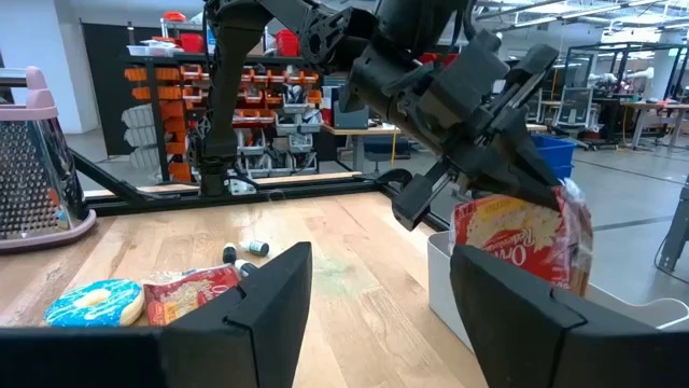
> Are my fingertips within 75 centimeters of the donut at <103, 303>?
yes
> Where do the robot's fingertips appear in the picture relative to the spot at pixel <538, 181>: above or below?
below
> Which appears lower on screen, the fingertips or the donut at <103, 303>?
the donut at <103, 303>
